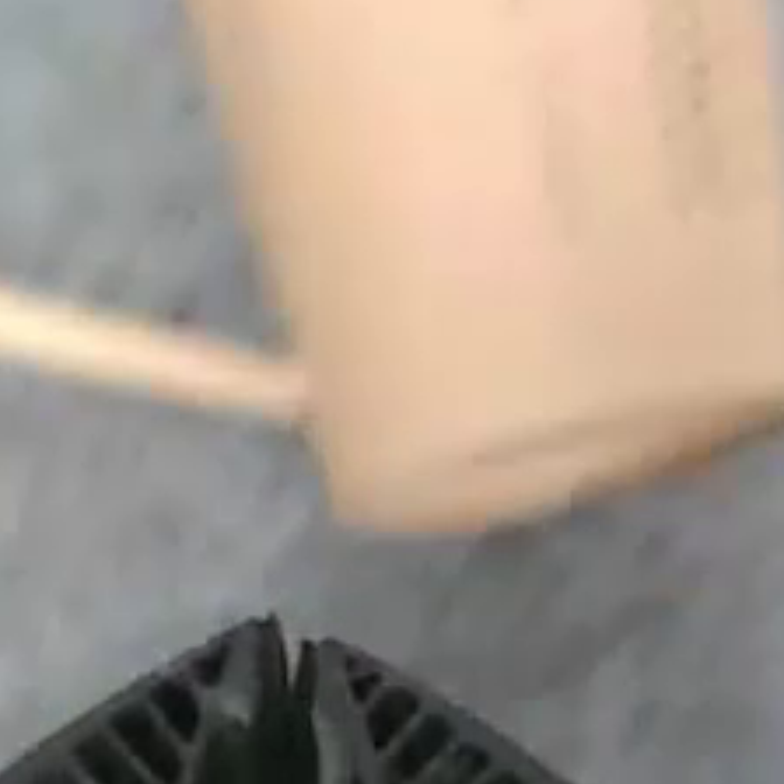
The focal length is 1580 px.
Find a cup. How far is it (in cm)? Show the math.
Pixel: (481, 40)
Endpoints: (209, 72), (769, 6)
Apparent span = √((769 - 209)² + (72 - 6)²) = 564 px
True span ≈ 5.7 cm
Depth = focal length · true span / apparent span = 1580 · 5.7 / 564 = 16.0 cm
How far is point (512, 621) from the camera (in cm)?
18.6
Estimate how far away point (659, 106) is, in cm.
14.8
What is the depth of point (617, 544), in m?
0.192
